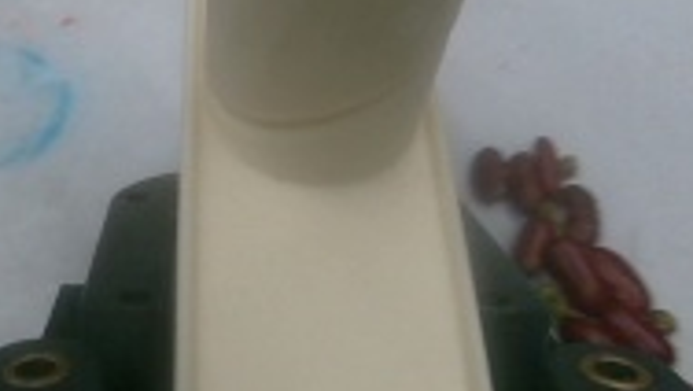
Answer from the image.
depth of pixel [399, 138]
(in cm) Leave out the unit.

9.5

If you measured from the camera, how much farther would pixel [53, 271] be than pixel [226, 341] (cm)? Leave out the unit.

9.0

What's the depth of pixel [171, 1] in this frame (cm)? Leave out the unit.

21.7

Identify whichever of pixel [573, 31] and pixel [64, 237] lies farther from the camera.

pixel [573, 31]

